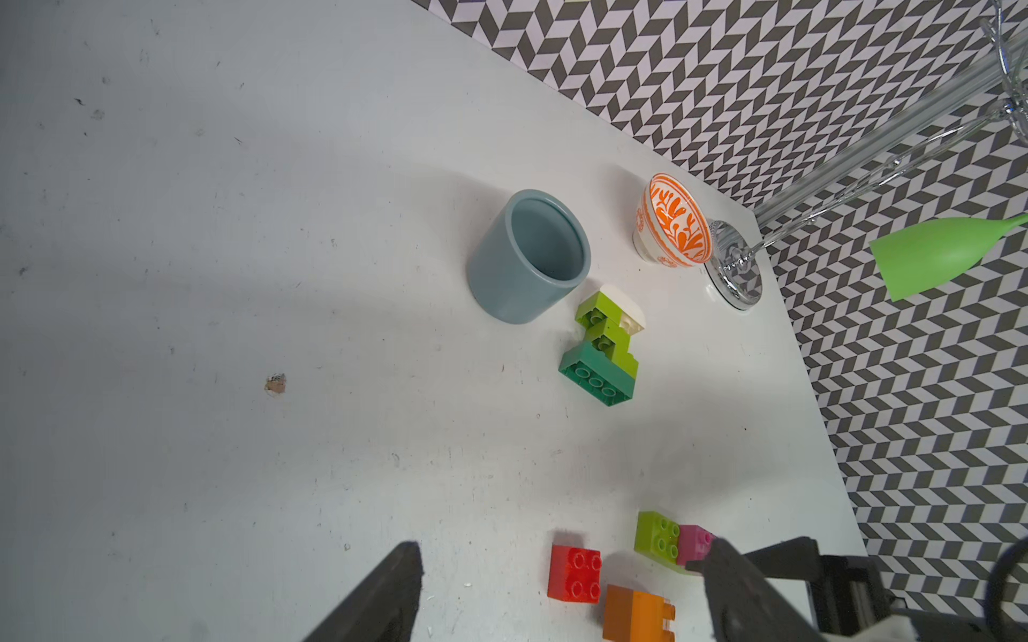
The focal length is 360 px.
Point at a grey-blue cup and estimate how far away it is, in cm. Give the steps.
Location: (547, 257)
Endpoints: (493, 316), (567, 208)
Size in the image = sqrt((567 - 493)^2 + (316 - 208)^2) = 131 px
Physical size ≈ 10.2 cm
Distance from the camera = focal length * physical size / size in the image = 360 * 10.2 / 131 = 28.0 cm
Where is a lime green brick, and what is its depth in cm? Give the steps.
Location: (658, 531)
Endpoints: (653, 559), (672, 521)
Size in the image = sqrt((672 - 653)^2 + (559 - 521)^2) = 42 px
Physical size ≈ 3.5 cm
Distance from the camera = focal length * physical size / size in the image = 360 * 3.5 / 42 = 30.0 cm
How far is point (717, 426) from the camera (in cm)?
44.5
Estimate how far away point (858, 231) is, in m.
0.668
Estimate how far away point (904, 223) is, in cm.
61.8
